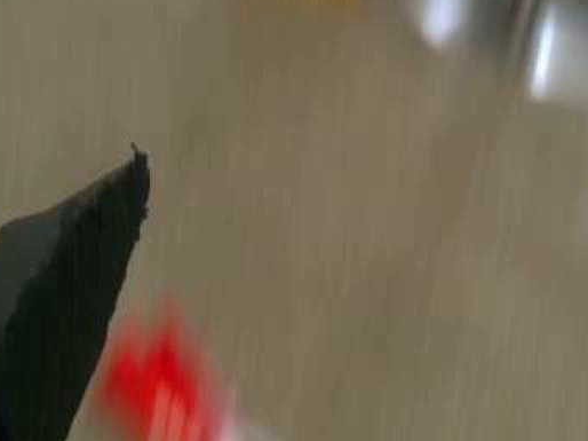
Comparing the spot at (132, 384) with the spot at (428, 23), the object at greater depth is the spot at (428, 23).
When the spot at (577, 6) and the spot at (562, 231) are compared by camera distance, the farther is the spot at (577, 6).
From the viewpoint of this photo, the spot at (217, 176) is twenty-seven inches away.
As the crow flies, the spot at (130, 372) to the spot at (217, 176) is nine inches.
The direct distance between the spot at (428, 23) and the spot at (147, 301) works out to twenty-five inches.
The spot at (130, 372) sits nineteen inches from the camera.
